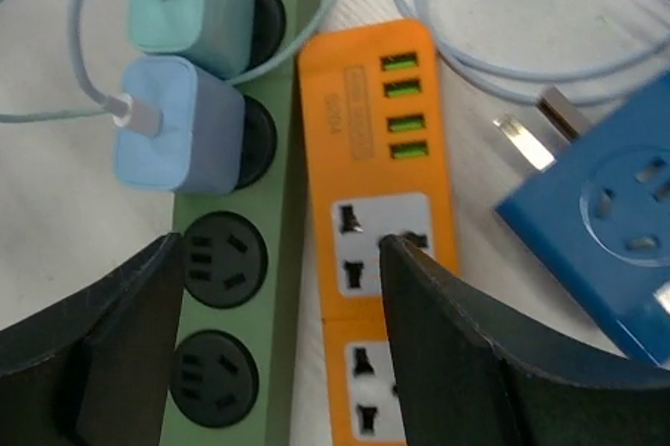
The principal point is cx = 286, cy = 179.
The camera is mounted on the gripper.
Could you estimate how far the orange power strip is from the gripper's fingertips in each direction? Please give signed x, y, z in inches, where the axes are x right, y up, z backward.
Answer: (1.3, 1.3, -2.1)
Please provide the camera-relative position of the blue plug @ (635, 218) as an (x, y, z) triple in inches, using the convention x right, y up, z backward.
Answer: (3.6, -0.4, -6.0)
